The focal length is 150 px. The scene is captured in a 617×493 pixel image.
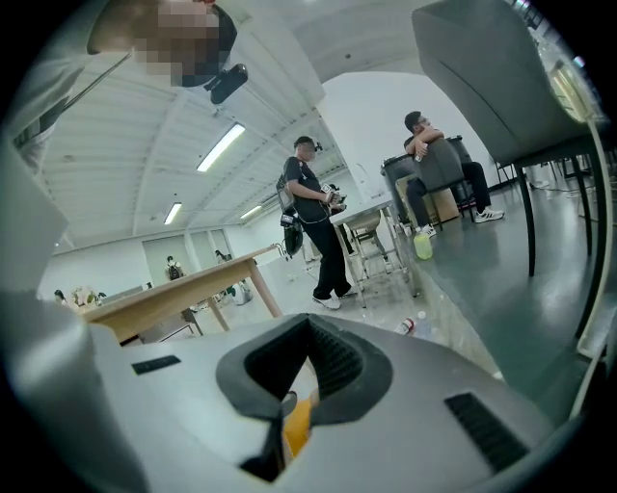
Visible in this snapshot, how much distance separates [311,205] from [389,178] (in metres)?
1.403

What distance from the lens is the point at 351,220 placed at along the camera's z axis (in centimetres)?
108.3

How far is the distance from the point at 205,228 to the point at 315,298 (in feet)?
16.149

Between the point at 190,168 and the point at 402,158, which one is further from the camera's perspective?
the point at 190,168

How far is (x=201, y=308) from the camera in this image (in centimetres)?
319.1

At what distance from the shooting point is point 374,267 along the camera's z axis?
1906 mm

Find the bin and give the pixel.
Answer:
[298, 423]

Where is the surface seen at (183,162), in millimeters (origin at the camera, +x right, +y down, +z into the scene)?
(-2277, -1531, 1999)

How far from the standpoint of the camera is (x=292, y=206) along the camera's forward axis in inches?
49.41

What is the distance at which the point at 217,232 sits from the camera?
15.554 feet

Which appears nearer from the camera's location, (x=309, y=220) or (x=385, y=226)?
(x=309, y=220)

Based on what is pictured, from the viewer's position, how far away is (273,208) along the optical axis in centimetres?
481.2

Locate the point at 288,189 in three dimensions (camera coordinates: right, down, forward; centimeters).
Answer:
(-15.2, -46.7, 117.2)

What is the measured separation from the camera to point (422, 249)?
2.597 ft

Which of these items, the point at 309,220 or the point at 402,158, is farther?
the point at 402,158

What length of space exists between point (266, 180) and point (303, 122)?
235.9 cm

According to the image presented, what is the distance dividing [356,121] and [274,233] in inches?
157.78

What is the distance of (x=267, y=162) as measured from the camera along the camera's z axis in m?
3.347
